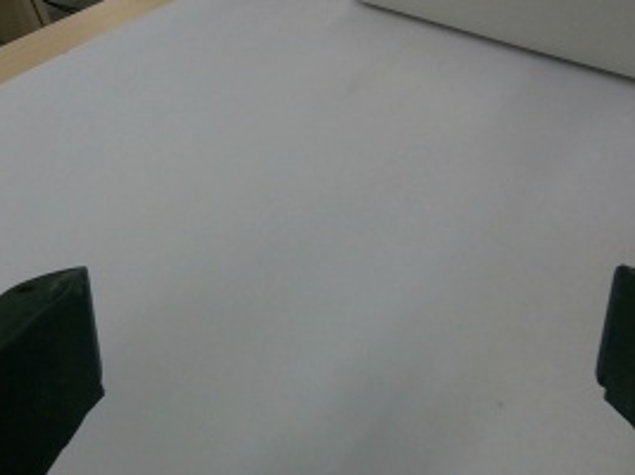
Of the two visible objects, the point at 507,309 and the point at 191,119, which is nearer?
the point at 507,309

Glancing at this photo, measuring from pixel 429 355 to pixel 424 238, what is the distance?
0.06 metres

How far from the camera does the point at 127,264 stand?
0.23 m

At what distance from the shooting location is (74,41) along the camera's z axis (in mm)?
415

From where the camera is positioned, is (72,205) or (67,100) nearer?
(72,205)

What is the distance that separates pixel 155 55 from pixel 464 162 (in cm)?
22.8

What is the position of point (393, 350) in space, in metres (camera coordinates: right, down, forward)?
(0.030, 0.045, 0.204)

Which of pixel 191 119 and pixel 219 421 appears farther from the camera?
pixel 191 119

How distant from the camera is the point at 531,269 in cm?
22.9

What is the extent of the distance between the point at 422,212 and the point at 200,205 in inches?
4.35

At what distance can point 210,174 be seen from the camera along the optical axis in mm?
277

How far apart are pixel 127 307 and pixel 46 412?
153 millimetres

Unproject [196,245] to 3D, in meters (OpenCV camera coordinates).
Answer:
(-0.057, 0.004, 0.242)

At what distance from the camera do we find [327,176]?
0.27 metres

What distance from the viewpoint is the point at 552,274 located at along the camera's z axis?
0.23 meters

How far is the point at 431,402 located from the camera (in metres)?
0.19

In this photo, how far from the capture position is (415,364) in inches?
7.85

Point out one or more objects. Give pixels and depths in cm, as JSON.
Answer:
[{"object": "white bin", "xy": [576, 22], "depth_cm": 31.3}]
